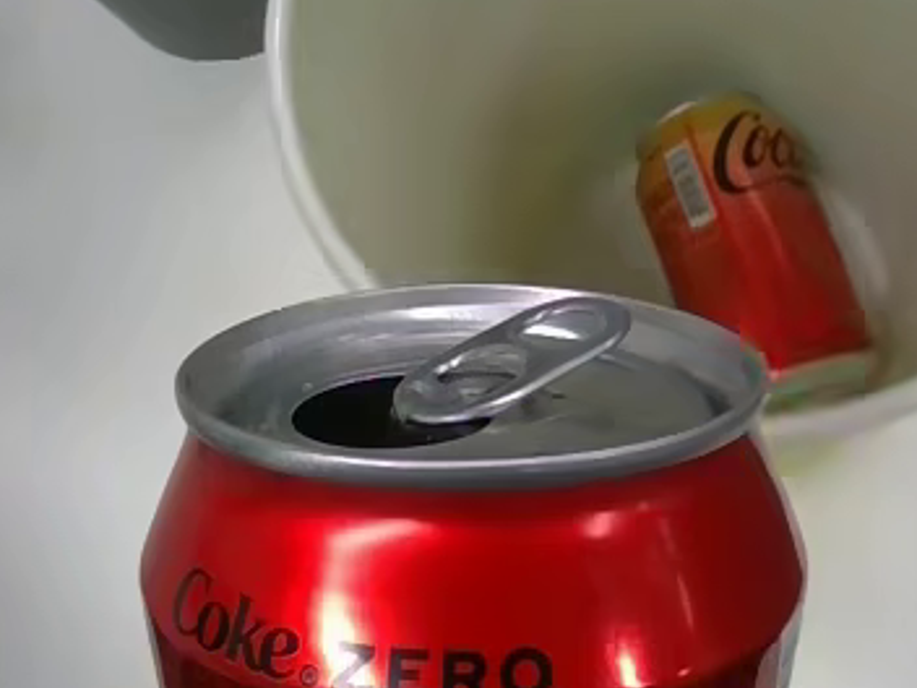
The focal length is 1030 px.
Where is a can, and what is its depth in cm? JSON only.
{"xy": [735, 212], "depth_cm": 38.0}
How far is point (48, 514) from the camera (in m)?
0.496
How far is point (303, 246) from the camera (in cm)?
49.3
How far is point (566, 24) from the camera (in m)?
0.351
